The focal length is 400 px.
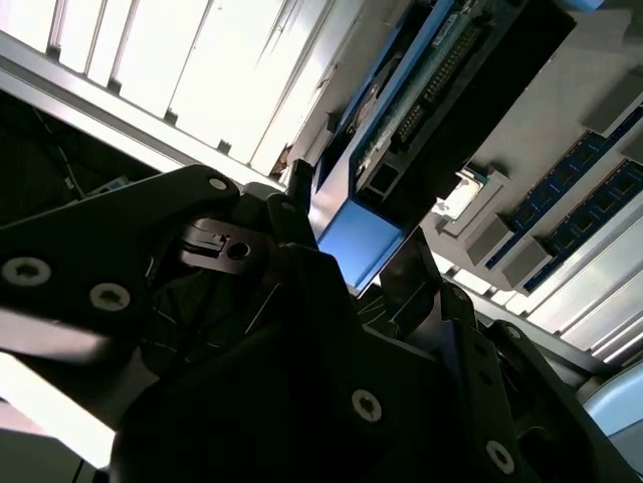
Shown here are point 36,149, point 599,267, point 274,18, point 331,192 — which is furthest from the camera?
point 36,149

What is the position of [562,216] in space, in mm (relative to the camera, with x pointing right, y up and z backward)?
(173, 16, -281)

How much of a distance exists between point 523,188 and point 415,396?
0.783 ft

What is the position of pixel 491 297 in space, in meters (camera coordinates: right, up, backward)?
(0.143, -0.048, -0.329)

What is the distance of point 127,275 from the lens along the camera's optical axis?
0.068 metres

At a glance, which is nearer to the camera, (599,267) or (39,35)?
(39,35)

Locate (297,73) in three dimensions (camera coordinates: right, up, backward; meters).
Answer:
(-0.014, 0.104, -0.249)

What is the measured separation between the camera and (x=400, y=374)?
0.081 m

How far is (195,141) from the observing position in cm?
27.3

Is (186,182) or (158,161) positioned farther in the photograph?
(158,161)

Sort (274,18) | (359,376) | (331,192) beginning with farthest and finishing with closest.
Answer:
(274,18)
(331,192)
(359,376)

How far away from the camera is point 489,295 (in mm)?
330

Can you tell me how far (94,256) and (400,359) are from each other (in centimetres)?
6.3

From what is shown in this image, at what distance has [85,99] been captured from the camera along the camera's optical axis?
26.2cm

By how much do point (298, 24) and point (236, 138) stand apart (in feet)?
0.270

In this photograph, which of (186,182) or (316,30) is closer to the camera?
(186,182)

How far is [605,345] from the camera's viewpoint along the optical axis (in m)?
0.351

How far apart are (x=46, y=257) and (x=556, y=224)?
308mm

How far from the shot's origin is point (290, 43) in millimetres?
241

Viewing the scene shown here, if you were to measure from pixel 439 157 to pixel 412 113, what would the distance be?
1.5 centimetres

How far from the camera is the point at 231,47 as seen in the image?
24.3cm

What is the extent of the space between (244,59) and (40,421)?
0.232 metres

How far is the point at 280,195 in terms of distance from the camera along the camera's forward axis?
121 millimetres
